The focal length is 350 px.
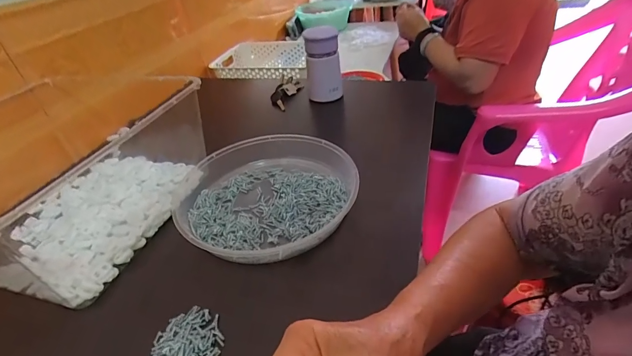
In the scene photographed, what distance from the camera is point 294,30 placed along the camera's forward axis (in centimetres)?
153.8

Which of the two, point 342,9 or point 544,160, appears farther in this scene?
point 342,9

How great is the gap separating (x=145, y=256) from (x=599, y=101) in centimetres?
98.4

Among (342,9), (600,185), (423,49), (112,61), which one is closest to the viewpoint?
(600,185)

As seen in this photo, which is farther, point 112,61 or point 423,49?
point 423,49

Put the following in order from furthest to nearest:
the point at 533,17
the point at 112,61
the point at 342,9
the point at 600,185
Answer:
the point at 342,9
the point at 533,17
the point at 112,61
the point at 600,185

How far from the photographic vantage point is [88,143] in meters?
0.646

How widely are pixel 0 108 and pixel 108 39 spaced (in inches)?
10.28

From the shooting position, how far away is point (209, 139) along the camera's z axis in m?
1.071

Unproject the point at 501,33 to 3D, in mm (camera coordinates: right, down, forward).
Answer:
(463, -361, 865)

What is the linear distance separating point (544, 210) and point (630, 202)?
2.62 inches

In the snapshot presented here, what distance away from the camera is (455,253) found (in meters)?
0.304

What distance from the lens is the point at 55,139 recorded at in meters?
0.593

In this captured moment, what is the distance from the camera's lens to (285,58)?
1110 mm

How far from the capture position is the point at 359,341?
0.673ft

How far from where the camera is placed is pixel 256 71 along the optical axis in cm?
93.2

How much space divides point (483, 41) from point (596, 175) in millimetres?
749

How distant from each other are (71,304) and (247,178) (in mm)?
255

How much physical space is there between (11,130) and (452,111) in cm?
99.1

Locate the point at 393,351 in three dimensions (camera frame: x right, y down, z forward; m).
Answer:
(0.046, 0.102, 0.204)

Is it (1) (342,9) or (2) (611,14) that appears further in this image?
(1) (342,9)

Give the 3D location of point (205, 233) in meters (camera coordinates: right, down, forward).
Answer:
(-0.137, 0.068, 0.428)

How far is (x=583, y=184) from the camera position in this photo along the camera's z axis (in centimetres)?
25.6
